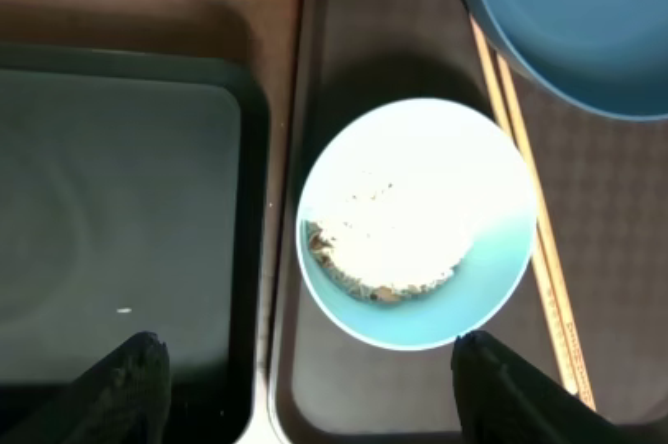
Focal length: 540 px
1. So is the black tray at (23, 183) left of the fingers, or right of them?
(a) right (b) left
b
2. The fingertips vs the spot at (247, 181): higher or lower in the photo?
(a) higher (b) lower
b
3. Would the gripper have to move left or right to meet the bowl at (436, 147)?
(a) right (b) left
a
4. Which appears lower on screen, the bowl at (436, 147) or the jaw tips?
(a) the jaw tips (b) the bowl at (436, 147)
a
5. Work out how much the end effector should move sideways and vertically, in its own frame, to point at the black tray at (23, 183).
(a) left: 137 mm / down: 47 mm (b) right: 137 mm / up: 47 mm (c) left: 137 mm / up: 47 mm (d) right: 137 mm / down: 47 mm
a
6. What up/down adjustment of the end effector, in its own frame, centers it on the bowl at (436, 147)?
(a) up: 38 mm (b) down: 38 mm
b
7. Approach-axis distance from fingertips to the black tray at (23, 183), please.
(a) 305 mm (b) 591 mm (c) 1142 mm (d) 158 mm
d
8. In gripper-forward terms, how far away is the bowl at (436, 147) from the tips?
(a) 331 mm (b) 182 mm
b
